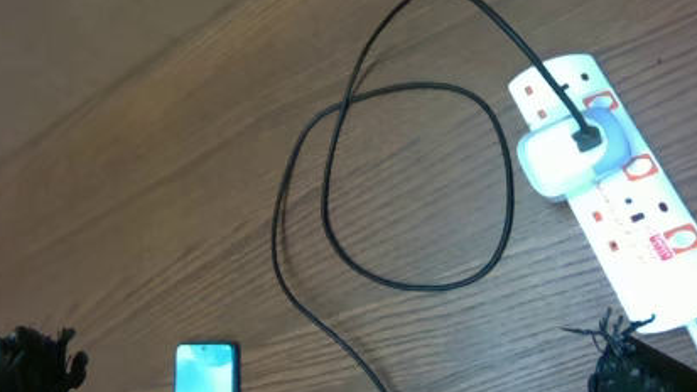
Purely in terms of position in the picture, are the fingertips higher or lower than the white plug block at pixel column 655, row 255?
lower
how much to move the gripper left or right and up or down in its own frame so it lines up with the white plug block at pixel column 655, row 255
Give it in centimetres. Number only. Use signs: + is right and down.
21, 14
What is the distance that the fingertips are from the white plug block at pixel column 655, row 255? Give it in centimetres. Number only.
34
